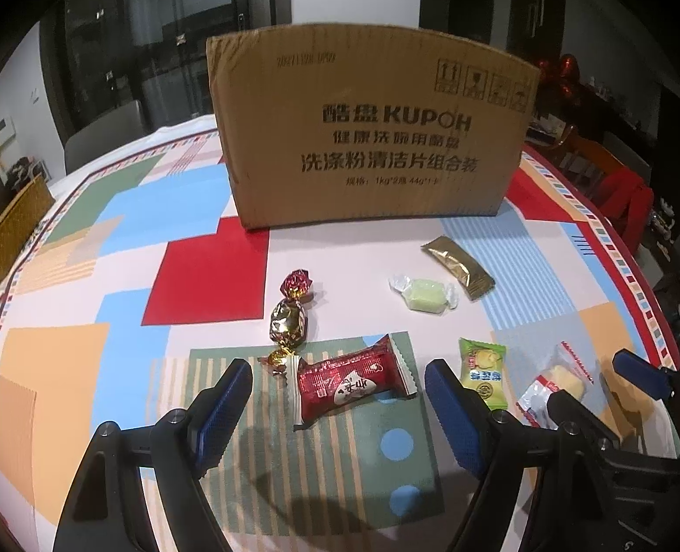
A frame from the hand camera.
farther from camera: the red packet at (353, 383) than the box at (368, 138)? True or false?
False
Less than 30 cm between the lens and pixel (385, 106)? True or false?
True
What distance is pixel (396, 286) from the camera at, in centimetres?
Approximately 17.0 cm
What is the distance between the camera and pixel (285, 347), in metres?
Approximately 0.138 m
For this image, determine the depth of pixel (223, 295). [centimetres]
Approximately 17.0 cm
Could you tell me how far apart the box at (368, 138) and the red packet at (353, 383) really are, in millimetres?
Approximately 146 mm
